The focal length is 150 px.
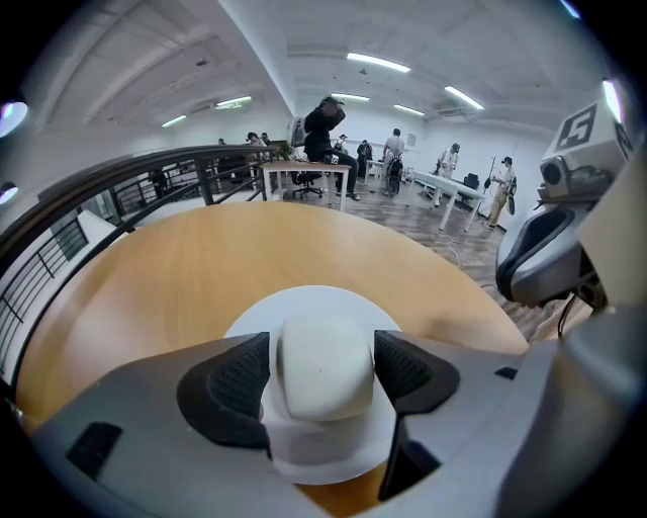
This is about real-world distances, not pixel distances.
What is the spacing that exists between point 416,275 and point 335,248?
12.1 cm

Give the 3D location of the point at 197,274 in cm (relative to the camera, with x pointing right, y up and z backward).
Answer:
(-16.6, -2.2, -16.6)

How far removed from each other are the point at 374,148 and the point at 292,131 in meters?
4.95

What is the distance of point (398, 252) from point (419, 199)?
4.56 metres

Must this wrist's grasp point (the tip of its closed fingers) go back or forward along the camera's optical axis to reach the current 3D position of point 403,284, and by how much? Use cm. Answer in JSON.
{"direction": "forward", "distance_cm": 6.5}

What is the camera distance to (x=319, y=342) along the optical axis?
81 mm

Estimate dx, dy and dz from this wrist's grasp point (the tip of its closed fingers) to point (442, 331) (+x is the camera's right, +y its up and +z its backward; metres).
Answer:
(0.112, -0.021, -0.015)

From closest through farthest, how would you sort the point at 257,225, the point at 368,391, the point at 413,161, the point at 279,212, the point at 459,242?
1. the point at 368,391
2. the point at 257,225
3. the point at 279,212
4. the point at 459,242
5. the point at 413,161

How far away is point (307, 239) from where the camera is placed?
0.796ft

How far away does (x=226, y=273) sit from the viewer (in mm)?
172

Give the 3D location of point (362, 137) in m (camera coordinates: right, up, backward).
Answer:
(1.423, 4.582, -4.803)

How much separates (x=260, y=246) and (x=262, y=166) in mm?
1689

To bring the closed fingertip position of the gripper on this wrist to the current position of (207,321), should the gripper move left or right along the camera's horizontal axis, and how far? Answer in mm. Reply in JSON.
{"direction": "left", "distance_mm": 121}

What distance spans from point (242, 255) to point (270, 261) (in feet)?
0.15

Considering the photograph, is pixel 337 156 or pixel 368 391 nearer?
pixel 368 391

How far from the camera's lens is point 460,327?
126mm

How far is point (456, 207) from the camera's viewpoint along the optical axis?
3.74m

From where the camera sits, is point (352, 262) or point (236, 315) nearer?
point (236, 315)

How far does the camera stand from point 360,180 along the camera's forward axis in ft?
16.28

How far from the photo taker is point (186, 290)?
0.14m

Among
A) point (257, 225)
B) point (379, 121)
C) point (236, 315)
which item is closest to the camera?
point (236, 315)

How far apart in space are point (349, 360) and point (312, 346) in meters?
0.02

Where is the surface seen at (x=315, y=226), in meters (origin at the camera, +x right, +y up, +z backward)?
(-0.016, 0.060, -0.281)

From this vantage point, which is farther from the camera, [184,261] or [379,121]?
[379,121]

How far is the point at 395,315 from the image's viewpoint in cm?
14.1

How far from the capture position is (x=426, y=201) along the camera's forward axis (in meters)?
3.64

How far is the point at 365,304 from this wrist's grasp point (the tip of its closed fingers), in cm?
3.8
